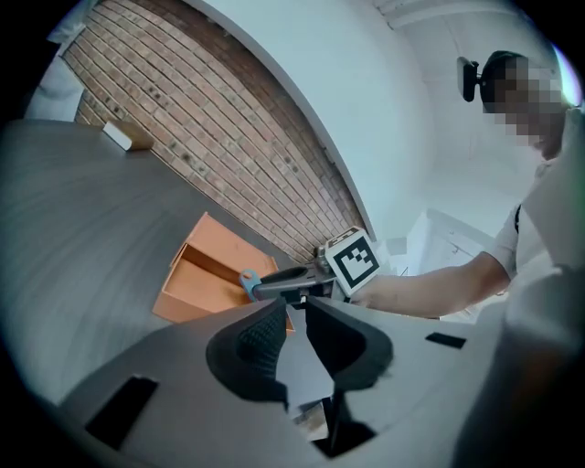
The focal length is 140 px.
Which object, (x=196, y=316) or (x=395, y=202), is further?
(x=395, y=202)

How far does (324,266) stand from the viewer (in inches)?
7.08

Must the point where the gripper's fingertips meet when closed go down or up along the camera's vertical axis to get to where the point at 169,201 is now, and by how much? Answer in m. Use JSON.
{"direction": "up", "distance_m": 0.145}

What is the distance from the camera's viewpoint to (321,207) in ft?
3.147

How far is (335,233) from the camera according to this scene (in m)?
1.141

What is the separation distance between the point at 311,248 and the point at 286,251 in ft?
0.706

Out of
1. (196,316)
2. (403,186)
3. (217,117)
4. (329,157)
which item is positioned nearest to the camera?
(196,316)

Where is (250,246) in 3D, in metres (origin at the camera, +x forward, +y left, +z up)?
(0.383, 0.124, -0.041)

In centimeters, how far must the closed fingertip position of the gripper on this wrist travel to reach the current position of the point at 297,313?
38.0

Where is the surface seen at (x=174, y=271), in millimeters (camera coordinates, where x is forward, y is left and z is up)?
(187, 205, -67)

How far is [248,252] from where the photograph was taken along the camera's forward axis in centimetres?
34.3

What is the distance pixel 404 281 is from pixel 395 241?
1318mm

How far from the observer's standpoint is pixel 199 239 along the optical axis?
22.1cm

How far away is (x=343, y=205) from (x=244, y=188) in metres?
0.740

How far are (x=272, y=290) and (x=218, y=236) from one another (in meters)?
0.182

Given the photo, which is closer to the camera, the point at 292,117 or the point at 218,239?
the point at 218,239

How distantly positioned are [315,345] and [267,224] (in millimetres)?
770

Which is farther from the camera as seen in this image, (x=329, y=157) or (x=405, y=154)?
(x=405, y=154)

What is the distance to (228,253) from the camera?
270 millimetres

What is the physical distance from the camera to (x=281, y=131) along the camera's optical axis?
24.61 inches

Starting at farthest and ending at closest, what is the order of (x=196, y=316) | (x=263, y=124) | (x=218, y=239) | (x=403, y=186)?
(x=403, y=186), (x=263, y=124), (x=218, y=239), (x=196, y=316)

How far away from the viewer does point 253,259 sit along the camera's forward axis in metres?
0.340

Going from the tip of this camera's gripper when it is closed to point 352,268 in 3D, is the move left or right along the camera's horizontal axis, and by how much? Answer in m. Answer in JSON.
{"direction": "right", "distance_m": 0.066}

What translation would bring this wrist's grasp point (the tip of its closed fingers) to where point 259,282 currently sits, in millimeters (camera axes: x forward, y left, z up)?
(102, 65, -29)

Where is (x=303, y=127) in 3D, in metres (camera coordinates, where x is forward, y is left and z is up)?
(0.657, -0.054, 0.581)

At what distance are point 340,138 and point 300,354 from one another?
92.0cm

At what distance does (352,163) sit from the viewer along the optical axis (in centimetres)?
74.0
